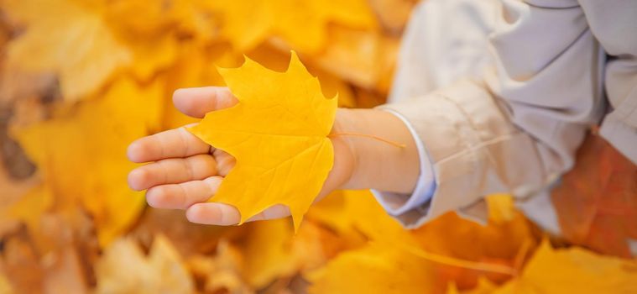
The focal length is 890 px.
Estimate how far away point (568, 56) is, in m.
0.45
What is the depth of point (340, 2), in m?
0.63
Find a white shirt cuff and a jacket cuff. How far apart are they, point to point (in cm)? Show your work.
White shirt cuff: pixel (421, 185), depth: about 46.0 cm
Jacket cuff: pixel (462, 148), depth: about 46.0 cm
Offset in the image plane: about 2.8 cm
Depth offset = 46.0 - 46.0 = 0.0 cm
Distance = sqrt(offset in the image plane^2 + depth offset^2) = sqrt(2.8^2 + 0.0^2) = 2.8 cm
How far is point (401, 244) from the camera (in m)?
0.53
